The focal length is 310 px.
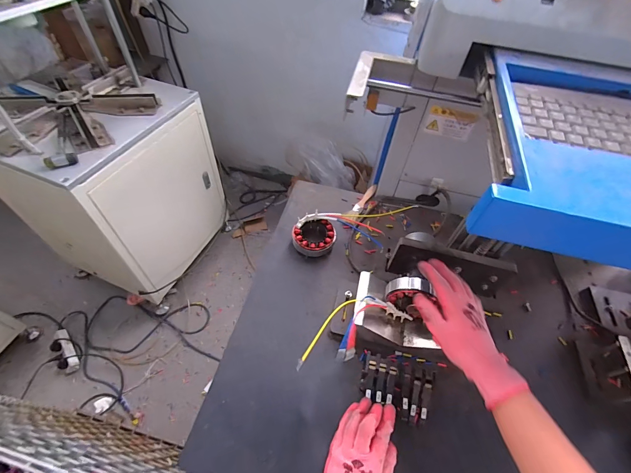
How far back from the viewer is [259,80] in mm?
1499

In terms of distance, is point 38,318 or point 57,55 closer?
point 57,55

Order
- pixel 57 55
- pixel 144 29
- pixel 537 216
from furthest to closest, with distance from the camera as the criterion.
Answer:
pixel 144 29 → pixel 57 55 → pixel 537 216

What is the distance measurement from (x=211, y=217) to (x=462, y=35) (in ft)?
4.07

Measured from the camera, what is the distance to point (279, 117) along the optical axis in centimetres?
160.8

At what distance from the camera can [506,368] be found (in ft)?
1.16

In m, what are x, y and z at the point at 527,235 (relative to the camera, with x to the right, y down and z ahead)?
(0.187, -0.001, 0.274)

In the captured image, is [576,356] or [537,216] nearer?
[537,216]

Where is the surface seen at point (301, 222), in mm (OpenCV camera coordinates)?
(-28, -28, 641)

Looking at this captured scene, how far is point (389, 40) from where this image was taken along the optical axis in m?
1.15

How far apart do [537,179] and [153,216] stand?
1.15 m

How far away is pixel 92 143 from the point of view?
0.86 m

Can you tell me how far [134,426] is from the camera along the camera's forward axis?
3.638ft

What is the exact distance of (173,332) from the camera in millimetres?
1309

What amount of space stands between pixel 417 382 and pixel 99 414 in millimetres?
1182

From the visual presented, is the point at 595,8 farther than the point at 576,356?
No

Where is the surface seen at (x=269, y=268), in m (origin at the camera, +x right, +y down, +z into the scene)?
(-0.090, 0.062, 0.605)

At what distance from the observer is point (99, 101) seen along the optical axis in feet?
3.21

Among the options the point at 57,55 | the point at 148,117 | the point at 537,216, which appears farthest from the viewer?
the point at 57,55

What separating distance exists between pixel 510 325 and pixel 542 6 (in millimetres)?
499

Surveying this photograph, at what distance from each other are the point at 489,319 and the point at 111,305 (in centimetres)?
149.8

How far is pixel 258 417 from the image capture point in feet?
1.51

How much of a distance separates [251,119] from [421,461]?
5.288 ft
